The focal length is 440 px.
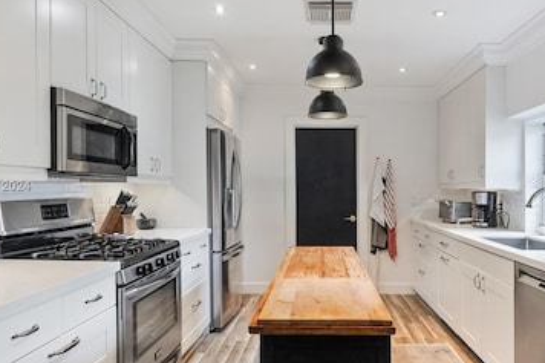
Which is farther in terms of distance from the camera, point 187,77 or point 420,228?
point 420,228

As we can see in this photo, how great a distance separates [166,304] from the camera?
2.85m

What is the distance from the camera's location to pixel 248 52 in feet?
13.5

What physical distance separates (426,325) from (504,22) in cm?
274

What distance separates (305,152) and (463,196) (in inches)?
77.1

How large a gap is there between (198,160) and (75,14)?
5.22ft

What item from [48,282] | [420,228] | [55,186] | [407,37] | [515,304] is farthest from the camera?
[420,228]

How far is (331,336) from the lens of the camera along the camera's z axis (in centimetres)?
154

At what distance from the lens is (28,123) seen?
2.14m

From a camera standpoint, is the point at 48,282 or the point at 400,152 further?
the point at 400,152

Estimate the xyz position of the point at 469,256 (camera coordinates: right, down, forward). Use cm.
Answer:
(154, 59, 329)

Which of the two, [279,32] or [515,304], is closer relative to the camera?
[515,304]

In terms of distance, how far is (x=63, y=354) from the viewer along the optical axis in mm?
1851

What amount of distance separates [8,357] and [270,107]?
4173mm

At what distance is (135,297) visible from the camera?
94.4 inches

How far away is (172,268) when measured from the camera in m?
2.92

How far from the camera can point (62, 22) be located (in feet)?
7.81

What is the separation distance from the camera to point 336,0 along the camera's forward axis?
2862 mm

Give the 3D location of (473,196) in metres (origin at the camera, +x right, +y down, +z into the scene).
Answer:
(2.19, 0.17, 4.57)

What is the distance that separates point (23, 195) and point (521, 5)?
10.8ft

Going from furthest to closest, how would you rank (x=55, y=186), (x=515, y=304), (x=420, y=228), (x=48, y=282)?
(x=420, y=228), (x=55, y=186), (x=515, y=304), (x=48, y=282)

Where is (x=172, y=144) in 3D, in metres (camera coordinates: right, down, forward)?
(-0.82, -0.31, 3.88)

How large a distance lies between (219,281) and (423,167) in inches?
111
